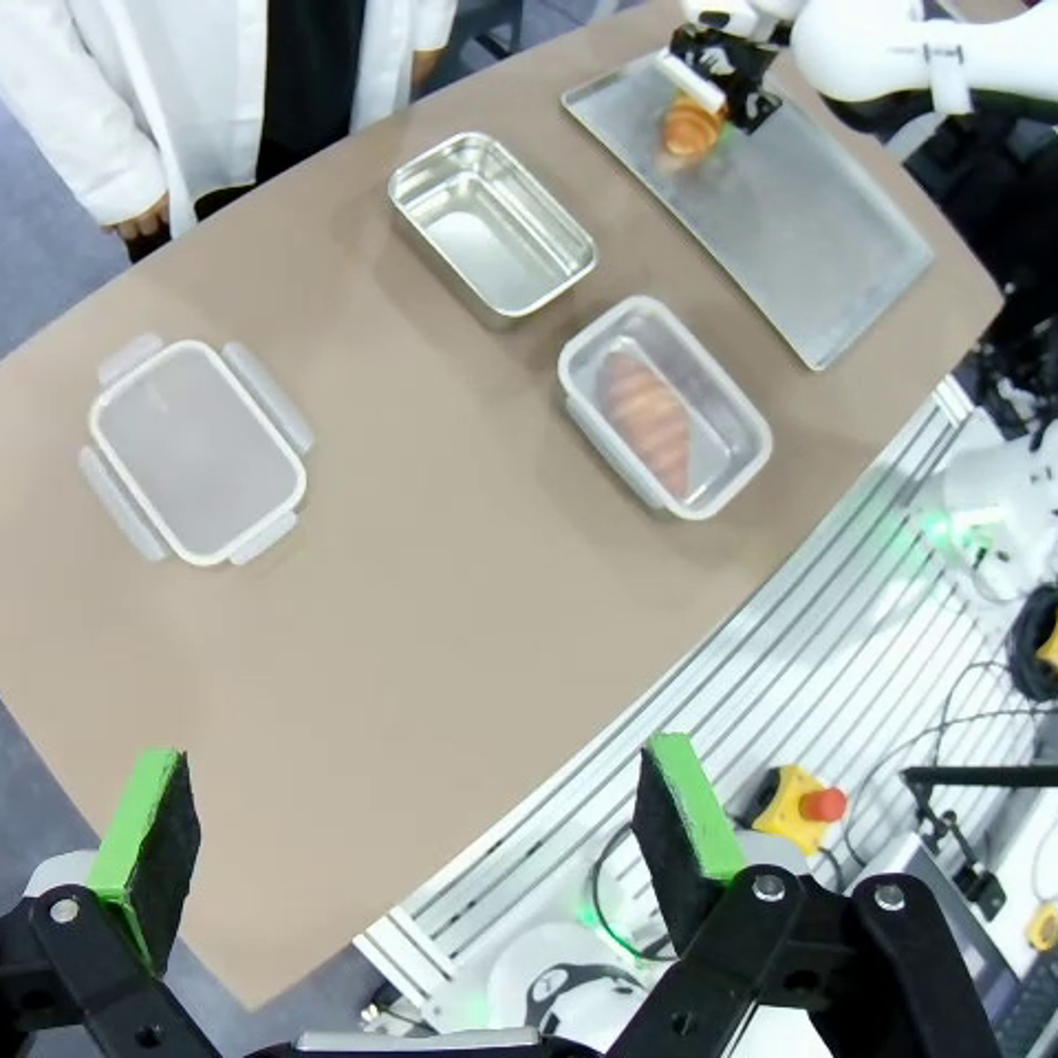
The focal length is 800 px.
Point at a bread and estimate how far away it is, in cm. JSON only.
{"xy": [644, 408], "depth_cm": 71.2}
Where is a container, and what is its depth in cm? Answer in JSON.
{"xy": [488, 225], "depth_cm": 74.0}
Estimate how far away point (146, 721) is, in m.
0.621
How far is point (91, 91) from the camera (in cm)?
57.8
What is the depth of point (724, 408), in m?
0.689
